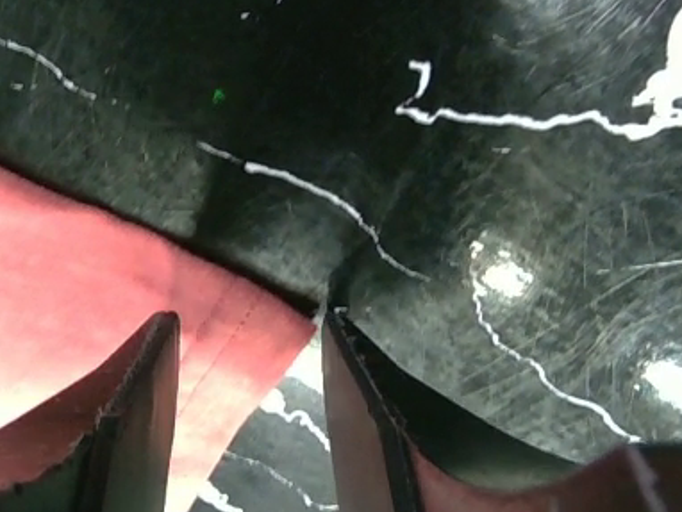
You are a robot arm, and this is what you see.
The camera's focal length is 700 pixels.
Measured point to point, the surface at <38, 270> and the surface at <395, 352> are eight centimetres apart.
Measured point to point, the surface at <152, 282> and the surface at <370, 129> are six centimetres apart.
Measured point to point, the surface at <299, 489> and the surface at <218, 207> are nine centimetres apart.
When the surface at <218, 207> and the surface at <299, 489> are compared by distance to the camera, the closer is the surface at <218, 207>.
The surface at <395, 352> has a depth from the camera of sixteen centimetres.
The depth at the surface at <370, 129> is thirteen centimetres.
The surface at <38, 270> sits fifteen centimetres from the camera.
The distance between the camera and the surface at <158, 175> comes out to fourteen centimetres.
